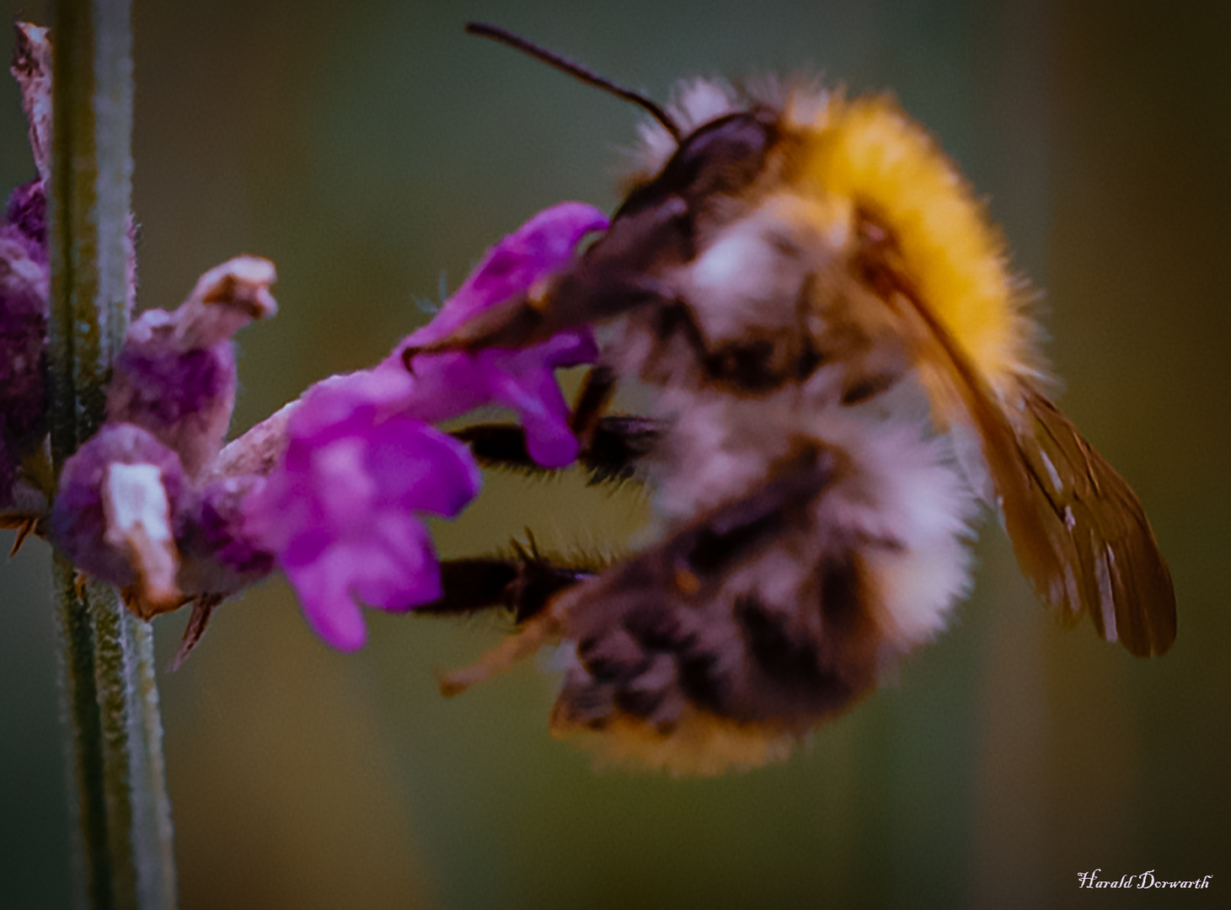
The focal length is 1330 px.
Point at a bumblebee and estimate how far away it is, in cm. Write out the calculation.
Location: (798, 431)
Edges: (749, 763), (847, 99)
Span in pixels = √((847 - 749)² + (763 - 99)²) = 671 px
Physical span ≈ 1.0 cm
Depth = focal length · physical span / span in pixels = 1330 · 1.0 / 671 = 2.0 cm
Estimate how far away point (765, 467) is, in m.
0.021
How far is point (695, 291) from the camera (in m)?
0.020
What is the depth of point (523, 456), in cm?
2.1
